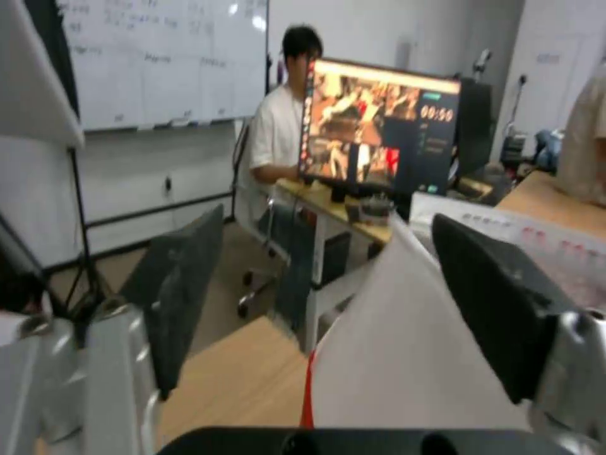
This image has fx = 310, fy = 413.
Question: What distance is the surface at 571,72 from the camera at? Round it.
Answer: Around 432 centimeters.

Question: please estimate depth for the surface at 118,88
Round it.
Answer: The camera is 210 centimeters from the surface at 118,88.

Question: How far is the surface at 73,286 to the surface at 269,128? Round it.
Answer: Straight line: 130 centimeters.

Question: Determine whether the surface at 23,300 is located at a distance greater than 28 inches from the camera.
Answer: yes

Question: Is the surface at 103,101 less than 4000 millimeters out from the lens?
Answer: yes

